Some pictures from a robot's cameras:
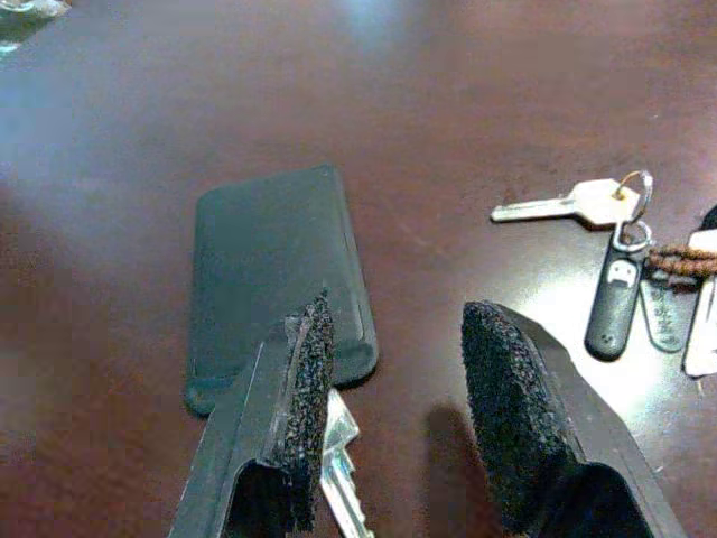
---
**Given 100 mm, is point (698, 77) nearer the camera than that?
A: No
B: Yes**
A

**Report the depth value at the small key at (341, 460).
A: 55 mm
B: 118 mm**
B

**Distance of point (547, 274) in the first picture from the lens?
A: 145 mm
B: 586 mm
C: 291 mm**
A

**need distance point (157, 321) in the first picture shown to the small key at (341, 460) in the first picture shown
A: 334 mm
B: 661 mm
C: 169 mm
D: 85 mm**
D

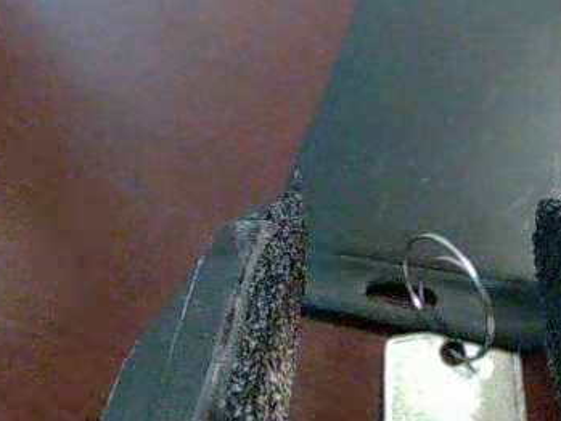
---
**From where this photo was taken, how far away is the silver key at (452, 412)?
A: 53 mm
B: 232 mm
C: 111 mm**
C

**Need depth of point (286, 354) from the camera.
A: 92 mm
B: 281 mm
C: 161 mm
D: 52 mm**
A

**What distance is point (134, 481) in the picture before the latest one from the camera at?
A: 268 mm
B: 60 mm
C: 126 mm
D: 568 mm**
C

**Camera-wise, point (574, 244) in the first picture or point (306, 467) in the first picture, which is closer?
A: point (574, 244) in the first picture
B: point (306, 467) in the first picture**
B

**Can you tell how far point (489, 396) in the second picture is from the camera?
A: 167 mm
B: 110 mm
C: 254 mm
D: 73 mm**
B

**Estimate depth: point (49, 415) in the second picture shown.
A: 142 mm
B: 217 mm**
A

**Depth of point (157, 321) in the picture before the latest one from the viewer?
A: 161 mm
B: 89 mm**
A

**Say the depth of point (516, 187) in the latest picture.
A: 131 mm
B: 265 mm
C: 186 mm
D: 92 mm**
A

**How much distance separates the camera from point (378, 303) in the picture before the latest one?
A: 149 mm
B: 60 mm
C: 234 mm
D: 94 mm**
A

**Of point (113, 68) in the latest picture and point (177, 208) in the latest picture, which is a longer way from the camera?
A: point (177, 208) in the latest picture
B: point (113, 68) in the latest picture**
B

